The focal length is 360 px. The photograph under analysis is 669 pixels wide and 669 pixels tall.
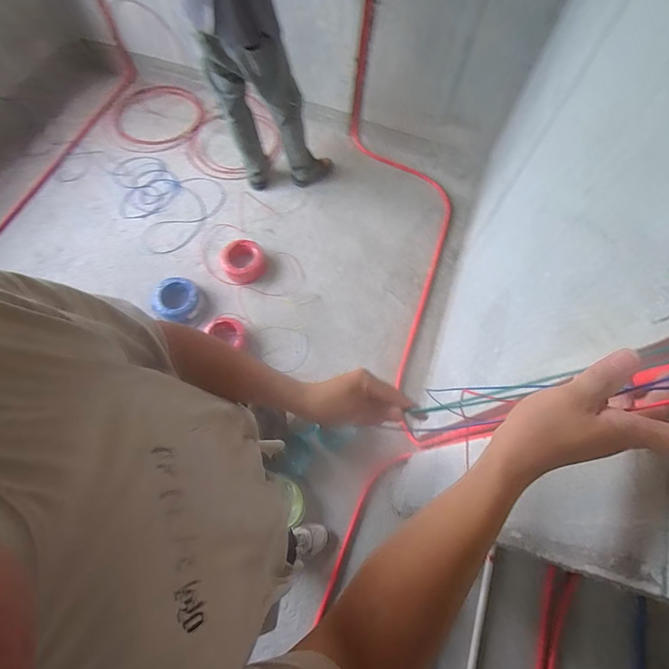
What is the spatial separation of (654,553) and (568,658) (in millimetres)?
1488

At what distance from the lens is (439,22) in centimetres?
158.0

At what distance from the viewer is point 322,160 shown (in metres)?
2.036

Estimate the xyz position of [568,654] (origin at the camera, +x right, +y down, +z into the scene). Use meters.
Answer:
(0.839, 1.148, 1.303)

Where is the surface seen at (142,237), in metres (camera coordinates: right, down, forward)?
(-1.013, -0.509, 1.917)

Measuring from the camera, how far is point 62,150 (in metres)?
2.184

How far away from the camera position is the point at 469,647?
1269mm

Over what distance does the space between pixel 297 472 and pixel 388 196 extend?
1511 millimetres

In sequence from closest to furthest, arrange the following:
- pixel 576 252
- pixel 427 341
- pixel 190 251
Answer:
pixel 576 252 → pixel 427 341 → pixel 190 251

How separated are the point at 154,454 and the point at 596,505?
445mm

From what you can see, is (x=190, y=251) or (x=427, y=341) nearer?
(x=427, y=341)

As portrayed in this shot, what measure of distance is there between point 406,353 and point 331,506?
737 mm

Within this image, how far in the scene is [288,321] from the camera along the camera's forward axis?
5.752ft

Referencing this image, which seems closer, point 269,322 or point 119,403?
point 119,403

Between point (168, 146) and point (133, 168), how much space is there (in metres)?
0.246

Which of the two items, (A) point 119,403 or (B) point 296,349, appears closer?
(A) point 119,403

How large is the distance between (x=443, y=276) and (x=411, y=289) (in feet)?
0.814

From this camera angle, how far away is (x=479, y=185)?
6.610ft

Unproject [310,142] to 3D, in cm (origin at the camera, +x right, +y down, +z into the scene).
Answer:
(-13.7, -109.0, 206.4)

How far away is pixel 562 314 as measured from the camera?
23.85 inches

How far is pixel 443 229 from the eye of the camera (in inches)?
75.23

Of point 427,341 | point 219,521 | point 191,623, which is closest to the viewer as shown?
point 191,623

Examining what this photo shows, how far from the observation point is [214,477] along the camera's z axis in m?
0.321
